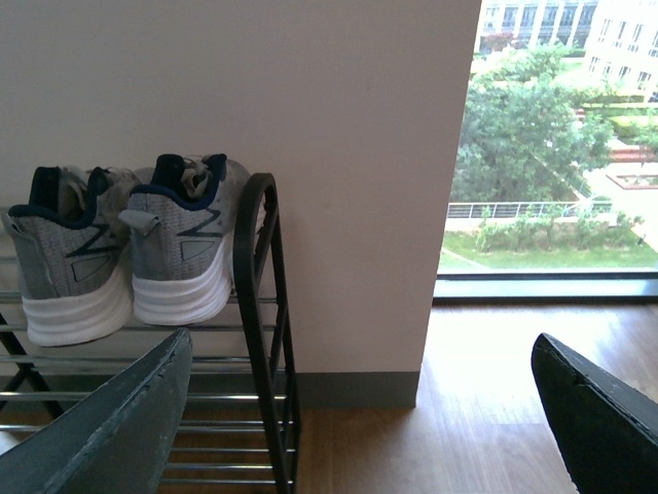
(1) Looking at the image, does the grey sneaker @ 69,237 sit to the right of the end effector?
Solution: No.
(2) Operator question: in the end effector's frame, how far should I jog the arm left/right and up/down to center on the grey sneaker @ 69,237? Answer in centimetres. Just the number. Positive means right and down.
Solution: (-21.1, 7.9)
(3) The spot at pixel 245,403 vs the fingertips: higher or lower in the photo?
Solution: Lower.
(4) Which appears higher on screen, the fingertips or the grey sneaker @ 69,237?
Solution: The grey sneaker @ 69,237.
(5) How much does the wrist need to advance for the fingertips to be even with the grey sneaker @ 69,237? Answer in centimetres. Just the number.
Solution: 20.2
